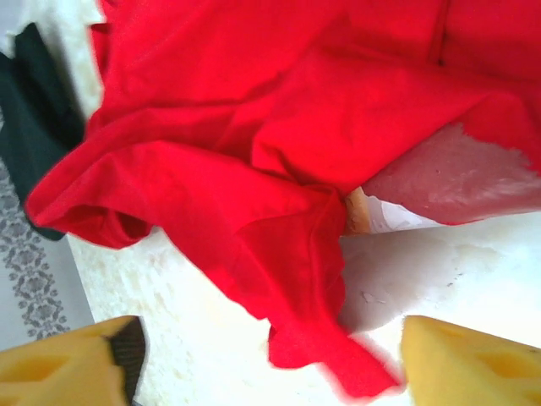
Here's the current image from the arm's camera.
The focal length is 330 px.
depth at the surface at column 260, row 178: 183mm
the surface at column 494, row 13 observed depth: 131mm
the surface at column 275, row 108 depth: 178mm
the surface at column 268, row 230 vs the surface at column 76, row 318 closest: the surface at column 268, row 230
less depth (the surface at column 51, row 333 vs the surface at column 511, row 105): the surface at column 511, row 105
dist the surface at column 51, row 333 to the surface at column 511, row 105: 836mm
